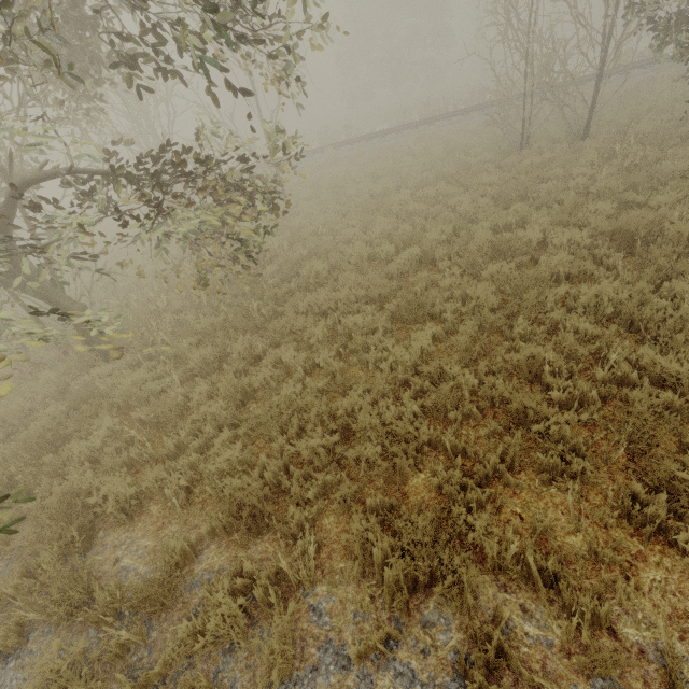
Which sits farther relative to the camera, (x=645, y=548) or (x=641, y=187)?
(x=641, y=187)

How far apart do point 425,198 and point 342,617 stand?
11113mm

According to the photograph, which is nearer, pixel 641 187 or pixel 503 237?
pixel 503 237

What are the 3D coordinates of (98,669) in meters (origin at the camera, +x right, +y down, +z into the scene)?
(-2.30, 3.04, 3.22)

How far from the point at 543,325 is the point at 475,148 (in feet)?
40.4

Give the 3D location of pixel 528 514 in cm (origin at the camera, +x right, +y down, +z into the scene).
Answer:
(188, 174, 353)

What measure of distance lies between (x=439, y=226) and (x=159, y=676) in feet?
28.7

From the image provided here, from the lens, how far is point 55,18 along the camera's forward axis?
3229mm

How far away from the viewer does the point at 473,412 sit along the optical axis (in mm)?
4465

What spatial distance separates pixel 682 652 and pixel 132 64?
26.6ft

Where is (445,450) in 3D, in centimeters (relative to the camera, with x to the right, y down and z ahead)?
(124, 130, 423)

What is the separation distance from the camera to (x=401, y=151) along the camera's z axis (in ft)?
60.7

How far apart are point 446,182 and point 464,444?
36.9 feet

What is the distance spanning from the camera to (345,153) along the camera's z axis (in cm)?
2183

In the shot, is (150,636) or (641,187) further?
(641,187)

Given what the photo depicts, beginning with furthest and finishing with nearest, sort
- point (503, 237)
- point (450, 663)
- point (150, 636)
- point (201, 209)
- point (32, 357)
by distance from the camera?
1. point (32, 357)
2. point (503, 237)
3. point (201, 209)
4. point (150, 636)
5. point (450, 663)

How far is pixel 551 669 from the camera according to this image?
254cm

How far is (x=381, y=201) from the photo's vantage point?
1245cm

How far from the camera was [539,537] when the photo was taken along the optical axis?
3.34m

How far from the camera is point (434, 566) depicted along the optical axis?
3123 mm

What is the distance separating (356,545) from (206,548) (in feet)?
6.23

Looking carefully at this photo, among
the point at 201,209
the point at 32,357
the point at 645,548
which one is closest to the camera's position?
the point at 645,548

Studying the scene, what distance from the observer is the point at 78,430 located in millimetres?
6398
